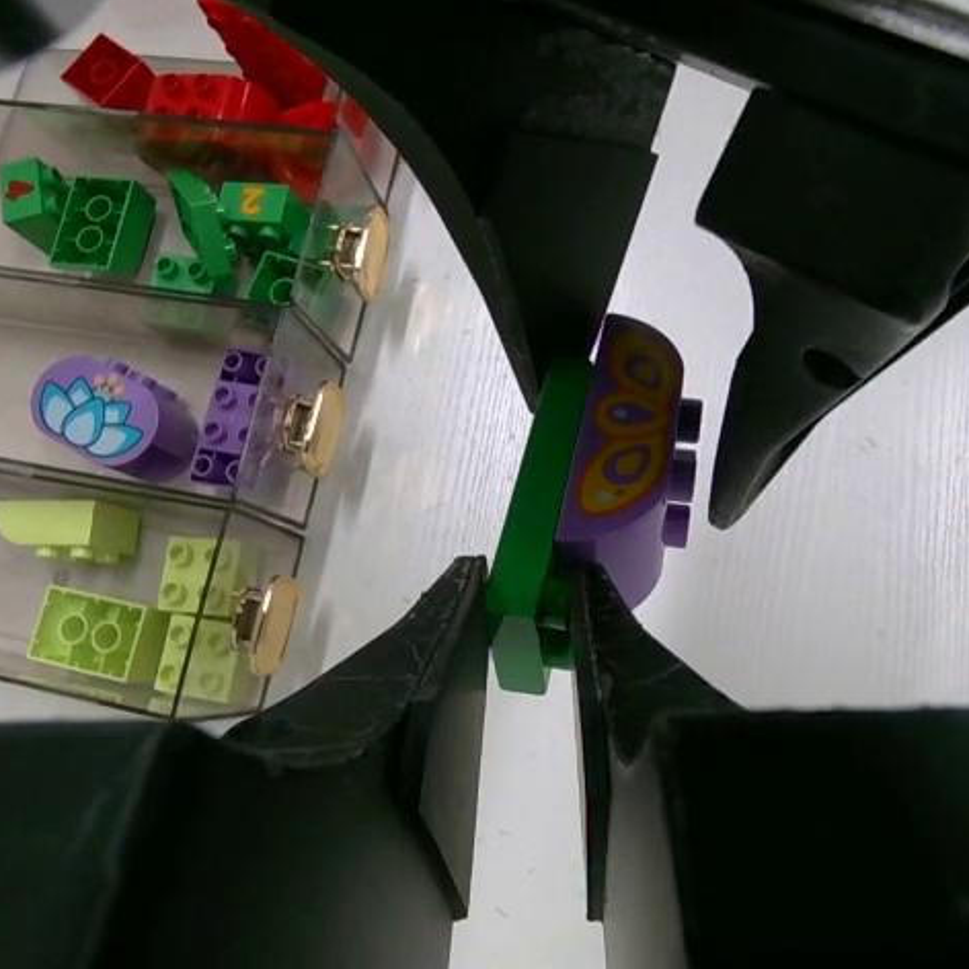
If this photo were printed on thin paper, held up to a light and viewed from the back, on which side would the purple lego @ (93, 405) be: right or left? right
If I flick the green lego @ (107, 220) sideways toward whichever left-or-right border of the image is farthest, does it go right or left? right
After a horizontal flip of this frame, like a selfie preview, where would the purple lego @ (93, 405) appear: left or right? right
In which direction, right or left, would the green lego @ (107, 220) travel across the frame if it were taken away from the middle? left
